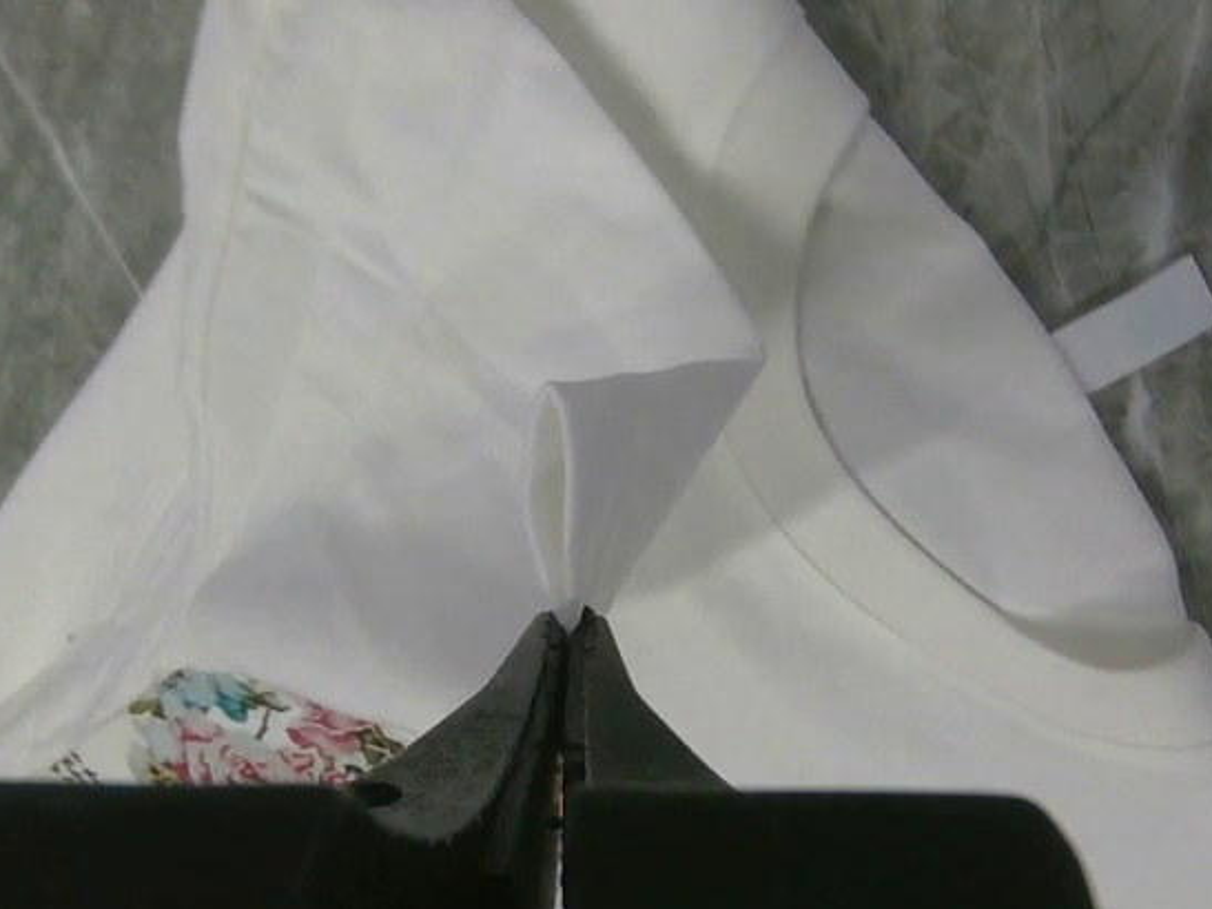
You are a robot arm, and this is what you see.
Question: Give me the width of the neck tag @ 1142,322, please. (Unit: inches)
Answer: 0.6 in.

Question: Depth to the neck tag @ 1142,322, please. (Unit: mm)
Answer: 172 mm.

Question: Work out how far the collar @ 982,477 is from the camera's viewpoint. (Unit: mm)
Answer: 193 mm.

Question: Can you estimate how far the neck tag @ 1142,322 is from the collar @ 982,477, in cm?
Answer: 4.3 cm.

